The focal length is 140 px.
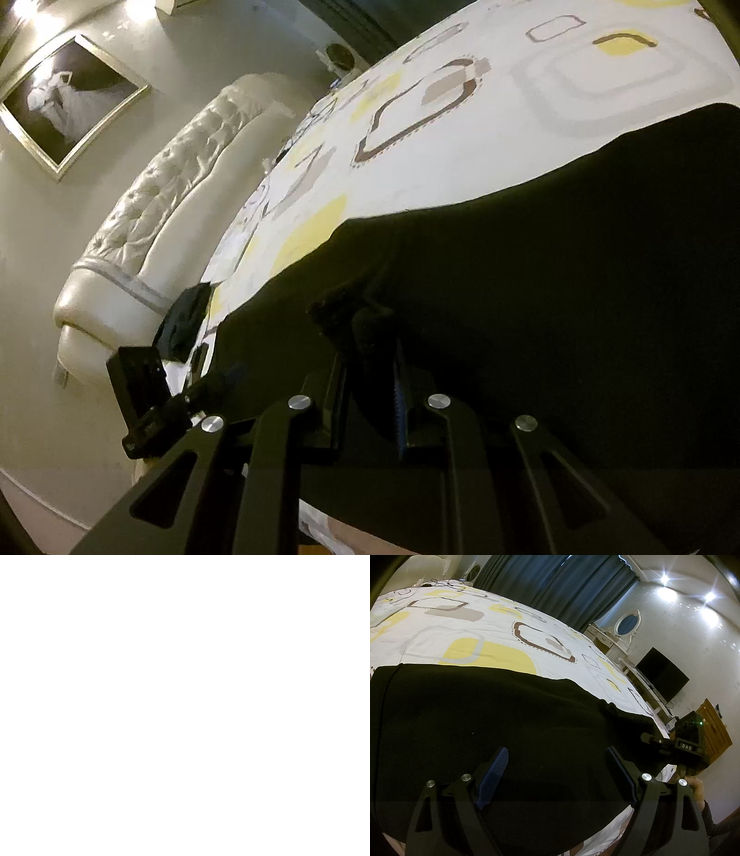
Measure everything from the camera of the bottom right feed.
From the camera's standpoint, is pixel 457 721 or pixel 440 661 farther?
pixel 440 661

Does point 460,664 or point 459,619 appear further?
point 459,619

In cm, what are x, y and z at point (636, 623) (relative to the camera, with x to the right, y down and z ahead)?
(168.7, -180.9, 223.9)

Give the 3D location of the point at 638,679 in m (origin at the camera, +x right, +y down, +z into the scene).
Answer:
(1.270, -0.468, 1.880)

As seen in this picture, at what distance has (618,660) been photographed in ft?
7.56

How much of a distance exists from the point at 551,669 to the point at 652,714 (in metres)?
0.82

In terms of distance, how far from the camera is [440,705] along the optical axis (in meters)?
0.10

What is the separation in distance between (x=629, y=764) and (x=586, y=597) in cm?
351.9

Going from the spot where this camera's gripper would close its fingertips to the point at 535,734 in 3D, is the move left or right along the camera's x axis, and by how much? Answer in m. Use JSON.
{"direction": "left", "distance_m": 0.023}

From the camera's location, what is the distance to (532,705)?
0.17m

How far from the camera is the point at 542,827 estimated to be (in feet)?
0.28

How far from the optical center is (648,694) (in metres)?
1.78

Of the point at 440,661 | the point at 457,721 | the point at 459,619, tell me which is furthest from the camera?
the point at 459,619

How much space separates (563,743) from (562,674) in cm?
22.5

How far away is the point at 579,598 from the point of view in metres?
2.40

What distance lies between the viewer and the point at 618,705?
458 mm

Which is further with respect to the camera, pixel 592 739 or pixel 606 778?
pixel 592 739

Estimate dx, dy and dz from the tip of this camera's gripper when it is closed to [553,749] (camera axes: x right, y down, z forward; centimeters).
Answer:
(-0.3, 1.0, 2.1)

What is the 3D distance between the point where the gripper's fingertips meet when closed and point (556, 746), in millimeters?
27

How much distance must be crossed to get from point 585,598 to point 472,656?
337.9cm

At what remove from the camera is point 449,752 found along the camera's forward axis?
0.290ft

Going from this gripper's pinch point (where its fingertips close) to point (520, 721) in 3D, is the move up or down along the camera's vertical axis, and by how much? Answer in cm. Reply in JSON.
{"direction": "up", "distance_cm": 2.2}

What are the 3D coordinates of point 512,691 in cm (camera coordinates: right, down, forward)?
(-5.2, -2.1, 16.2)

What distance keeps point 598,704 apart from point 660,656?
2.24 meters

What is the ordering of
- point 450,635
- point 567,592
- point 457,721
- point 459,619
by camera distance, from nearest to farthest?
point 457,721 < point 450,635 < point 459,619 < point 567,592

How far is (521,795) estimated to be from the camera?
0.331ft

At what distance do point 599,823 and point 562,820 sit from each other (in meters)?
0.05
